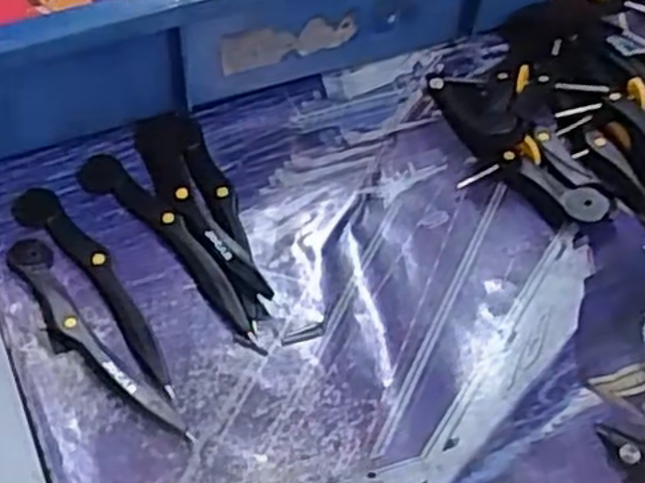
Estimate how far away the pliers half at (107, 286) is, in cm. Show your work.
Edge pixels: (13, 202), (173, 394)
Real size ≈ 10.4 cm
Size in the image = √((173 − 13)² + (394 − 202)²) = 250 px
Focal length ≈ 870 px
Depth = focal length × real size / size in the image = 870 × 10.4 / 250 = 36.2 cm
